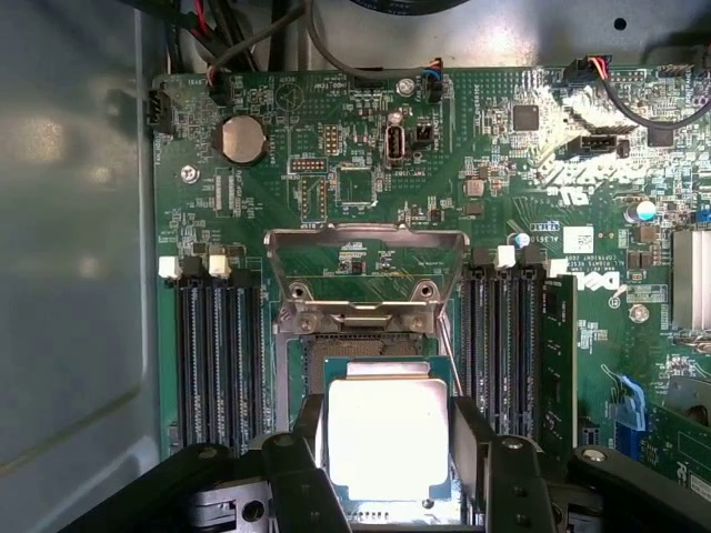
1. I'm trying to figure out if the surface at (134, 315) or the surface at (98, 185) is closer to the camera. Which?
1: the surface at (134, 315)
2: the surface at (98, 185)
2
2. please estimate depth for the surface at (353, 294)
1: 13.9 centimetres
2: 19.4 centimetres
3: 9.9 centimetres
2
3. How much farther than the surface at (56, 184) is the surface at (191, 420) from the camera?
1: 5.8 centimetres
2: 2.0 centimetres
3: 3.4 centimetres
1
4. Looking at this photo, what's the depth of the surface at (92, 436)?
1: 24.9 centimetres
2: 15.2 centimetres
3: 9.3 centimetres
2
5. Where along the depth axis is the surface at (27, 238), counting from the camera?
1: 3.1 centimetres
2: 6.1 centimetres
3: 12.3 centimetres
3
